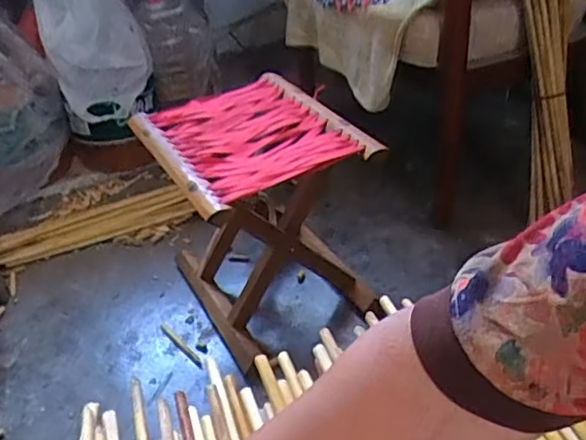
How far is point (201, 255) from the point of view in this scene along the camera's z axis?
3.333 ft

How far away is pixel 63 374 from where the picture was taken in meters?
0.895

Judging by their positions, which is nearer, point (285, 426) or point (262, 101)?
point (285, 426)

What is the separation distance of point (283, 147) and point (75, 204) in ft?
2.022

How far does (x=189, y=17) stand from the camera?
4.221ft

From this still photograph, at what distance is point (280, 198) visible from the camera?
41.66 inches

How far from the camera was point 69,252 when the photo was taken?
1.109 metres

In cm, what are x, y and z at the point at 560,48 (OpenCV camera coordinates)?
(42.7, -27.4, 91.8)

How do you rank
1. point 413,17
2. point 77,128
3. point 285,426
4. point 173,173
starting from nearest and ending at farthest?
point 285,426 → point 173,173 → point 413,17 → point 77,128

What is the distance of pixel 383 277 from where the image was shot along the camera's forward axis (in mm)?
977

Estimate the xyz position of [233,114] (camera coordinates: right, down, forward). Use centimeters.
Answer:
(-8.7, -15.7, 86.5)

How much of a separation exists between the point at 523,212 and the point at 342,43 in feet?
1.568

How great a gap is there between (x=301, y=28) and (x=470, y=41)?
0.327m

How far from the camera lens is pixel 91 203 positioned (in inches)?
48.17

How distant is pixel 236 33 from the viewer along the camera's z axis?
1535 millimetres

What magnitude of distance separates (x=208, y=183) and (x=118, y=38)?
1.878ft

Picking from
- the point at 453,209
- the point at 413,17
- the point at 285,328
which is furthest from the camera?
the point at 453,209

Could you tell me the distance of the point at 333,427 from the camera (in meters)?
0.236

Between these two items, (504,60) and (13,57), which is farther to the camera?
(13,57)

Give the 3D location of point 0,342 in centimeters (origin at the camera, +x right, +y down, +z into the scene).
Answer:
(-46.8, 19.7, 94.8)

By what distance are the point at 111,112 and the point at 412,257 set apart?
661mm

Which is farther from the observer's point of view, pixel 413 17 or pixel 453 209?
pixel 453 209

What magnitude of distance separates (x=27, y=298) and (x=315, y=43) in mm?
688
